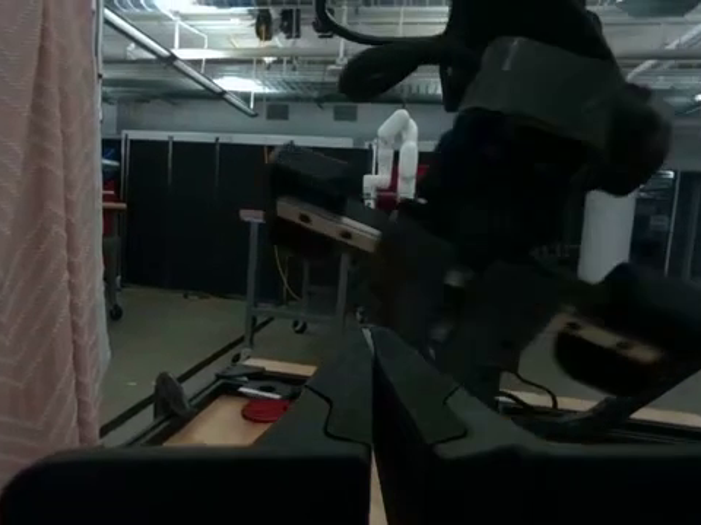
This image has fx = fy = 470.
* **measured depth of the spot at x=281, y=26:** 4.613 m
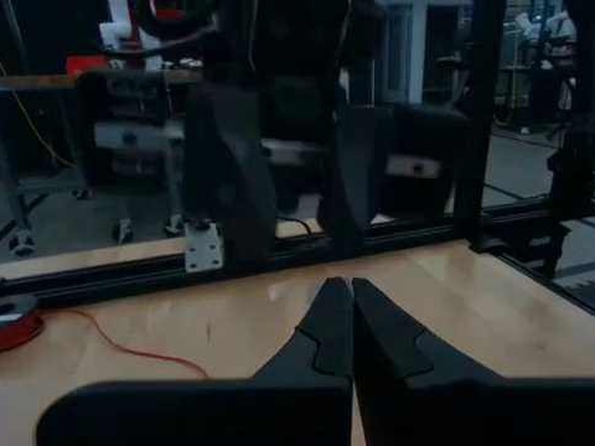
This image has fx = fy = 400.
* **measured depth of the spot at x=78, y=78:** 0.171 m
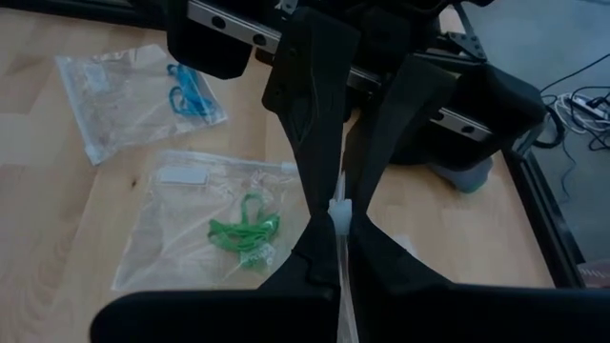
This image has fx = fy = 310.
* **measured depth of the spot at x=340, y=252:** 0.086 m
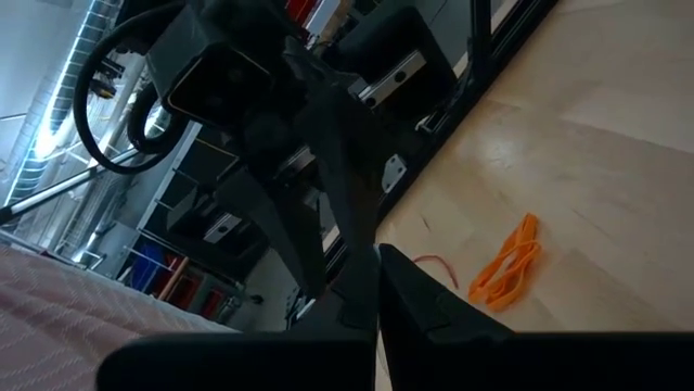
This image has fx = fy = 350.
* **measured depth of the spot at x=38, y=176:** 3.704 m
